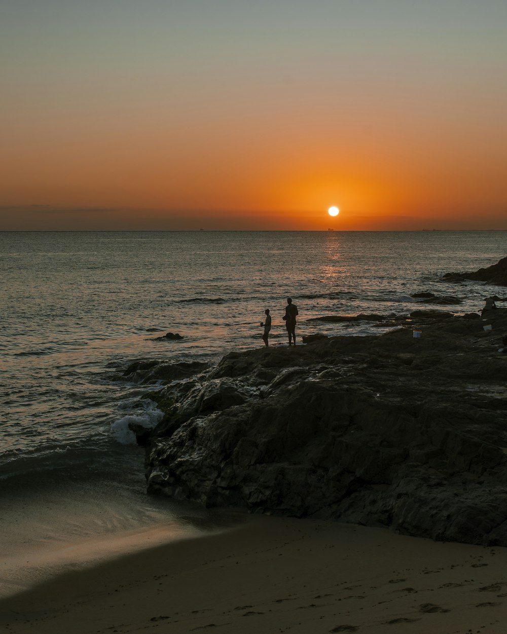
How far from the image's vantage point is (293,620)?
19.5ft

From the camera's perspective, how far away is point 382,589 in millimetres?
6449

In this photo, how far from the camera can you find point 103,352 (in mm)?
25406

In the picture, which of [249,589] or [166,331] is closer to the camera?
[249,589]

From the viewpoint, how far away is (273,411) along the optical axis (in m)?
10.6

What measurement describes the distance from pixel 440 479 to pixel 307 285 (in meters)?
52.6

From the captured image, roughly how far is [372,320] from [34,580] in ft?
87.5

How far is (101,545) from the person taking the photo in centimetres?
894

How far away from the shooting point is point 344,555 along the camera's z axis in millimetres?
7590

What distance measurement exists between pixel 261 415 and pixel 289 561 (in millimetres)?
3390

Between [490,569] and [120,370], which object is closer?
[490,569]

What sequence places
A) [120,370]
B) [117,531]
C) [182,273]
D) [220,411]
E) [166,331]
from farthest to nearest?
[182,273] → [166,331] → [120,370] → [220,411] → [117,531]

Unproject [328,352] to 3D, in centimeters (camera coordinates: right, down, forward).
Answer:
(215, 103, 1655)

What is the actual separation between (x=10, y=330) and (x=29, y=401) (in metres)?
14.8

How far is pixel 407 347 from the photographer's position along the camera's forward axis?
16.3 m

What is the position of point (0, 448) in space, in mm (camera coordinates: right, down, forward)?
(-6012, 3111, 13664)

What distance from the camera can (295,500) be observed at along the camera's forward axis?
918cm

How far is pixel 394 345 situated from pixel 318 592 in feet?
35.1

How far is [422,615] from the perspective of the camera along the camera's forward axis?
561 centimetres

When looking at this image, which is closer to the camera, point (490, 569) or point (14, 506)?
point (490, 569)

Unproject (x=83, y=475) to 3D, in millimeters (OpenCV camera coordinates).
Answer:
(-3567, 3323, 12070)

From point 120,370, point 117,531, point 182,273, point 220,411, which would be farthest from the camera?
point 182,273

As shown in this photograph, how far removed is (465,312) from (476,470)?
28403mm
